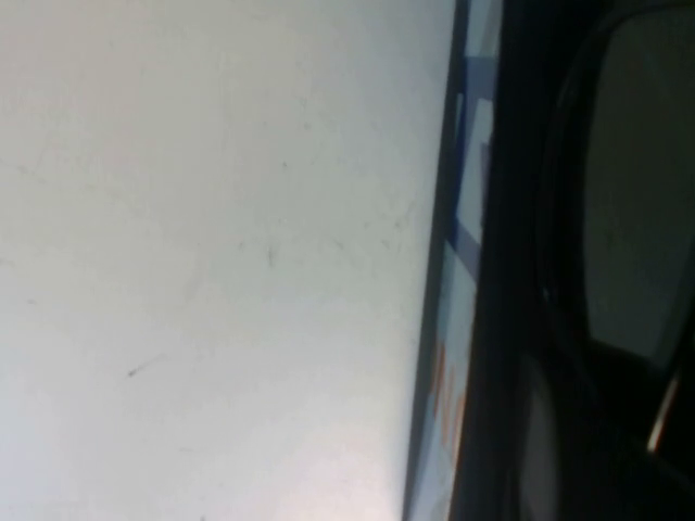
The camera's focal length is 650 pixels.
- Does the spot at pixel column 40, row 410 appear deeper in the image than the spot at pixel column 33, row 97? Answer yes or no.
= yes
- Tell me how far it is between the spot at pixel column 186, row 392 and the spot at pixel column 216, row 469. (in centimeters) Round it. Number only.
= 2
- What's the depth of the spot at pixel column 58, row 357 in this frame? (in centimeters) Round it. Number only.
= 16
- Range to the spot at pixel column 75, row 468? (in centimeters) Round it. Number only.
= 16
- the spot at pixel column 216, row 469 further than 7.8cm from cam
Answer yes or no.
= yes
- Tell me the distance from the viewpoint to the spot at pixel column 186, row 392. (in centimeters) Round it. Number only.
= 16
- The spot at pixel column 201, row 414 — depth? (in centimeters) Round it. Number only.
= 16
- How far off is the spot at pixel column 33, row 97 from the spot at pixel column 58, row 357? (in centimeters) Round it. Number only.
= 6
